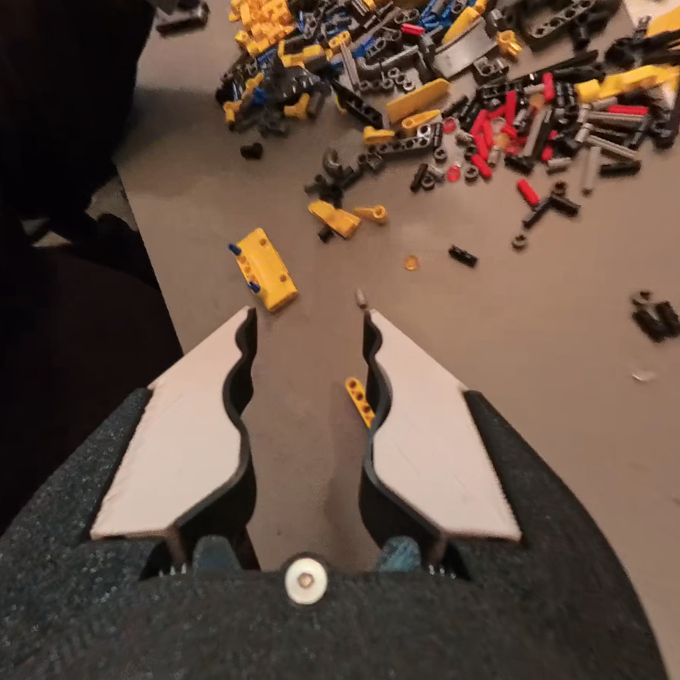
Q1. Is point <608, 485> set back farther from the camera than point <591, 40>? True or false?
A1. false

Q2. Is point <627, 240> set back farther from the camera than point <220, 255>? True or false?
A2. false

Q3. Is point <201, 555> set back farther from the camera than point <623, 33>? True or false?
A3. false

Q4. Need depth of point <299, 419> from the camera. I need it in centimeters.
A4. The depth is 22.2 cm.

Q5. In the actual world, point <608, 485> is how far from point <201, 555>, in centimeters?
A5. 18.5 cm or so.

